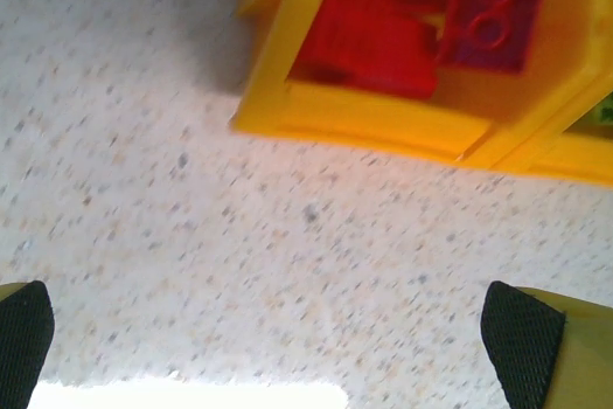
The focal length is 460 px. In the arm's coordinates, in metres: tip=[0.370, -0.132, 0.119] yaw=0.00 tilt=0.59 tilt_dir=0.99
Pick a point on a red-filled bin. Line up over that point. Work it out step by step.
Red-filled bin: pixel (355, 113)
Going straight down, the gripper lands at: (183, 225)
Error right in the image: about 0.058 m
Error up in the image: about 0.046 m
Image right, in the arm's axes = (cos(yaw), sin(yaw)) = (cos(0.00), sin(0.00)) = (1.000, 0.000)
Image up, in the arm's axes = (-sin(yaw), cos(yaw)) = (0.000, 1.000)
Move = error right * image right + error up * image up = 0.058 * (1.000, 0.000) + 0.046 * (0.000, 1.000) = (0.058, 0.046) m
New position = tip + move = (0.370, -0.132) + (0.058, 0.046) = (0.428, -0.086) m
Distance to move = sqrt(0.058^2 + 0.046^2) = 0.074 m
Lined up before the move (within 0.02 m)? 0.074 >= 0.02, so no
